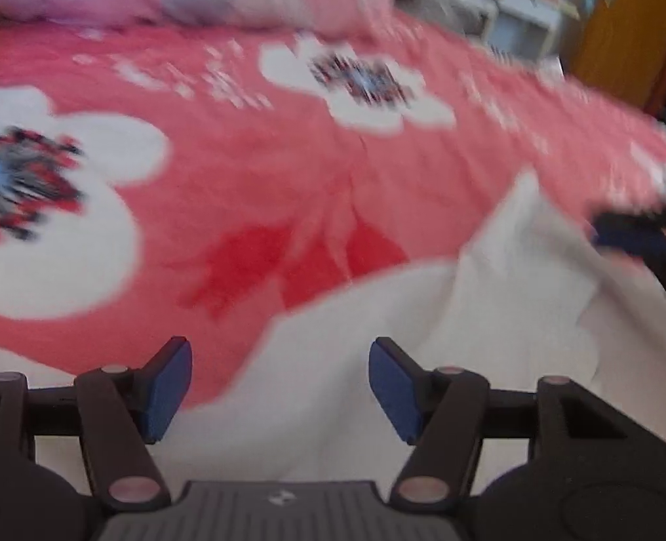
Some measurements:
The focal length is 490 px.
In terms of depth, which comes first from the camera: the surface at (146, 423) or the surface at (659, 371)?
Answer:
The surface at (146, 423)
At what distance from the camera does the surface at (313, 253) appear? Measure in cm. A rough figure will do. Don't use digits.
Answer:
Twenty-seven centimetres
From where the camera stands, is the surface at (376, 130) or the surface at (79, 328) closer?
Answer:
The surface at (79, 328)
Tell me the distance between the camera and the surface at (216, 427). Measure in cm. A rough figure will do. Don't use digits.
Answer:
Fifteen centimetres
